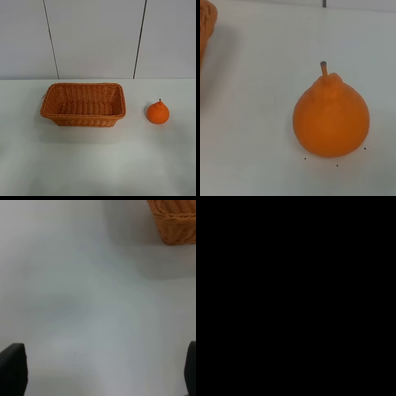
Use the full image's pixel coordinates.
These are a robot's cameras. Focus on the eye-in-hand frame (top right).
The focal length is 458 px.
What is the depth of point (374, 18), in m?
0.674
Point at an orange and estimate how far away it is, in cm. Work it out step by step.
Position in the image: (330, 120)
Opposite edges: (303, 148), (356, 91)
Size in the image = sqrt((356 - 303)^2 + (148 - 91)^2) = 78 px
Actual size: about 8.2 cm
Depth = focal length * actual size / size in the image = 458 * 8.2 / 78 = 48.1 cm
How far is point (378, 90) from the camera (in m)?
0.569
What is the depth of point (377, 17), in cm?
67.5
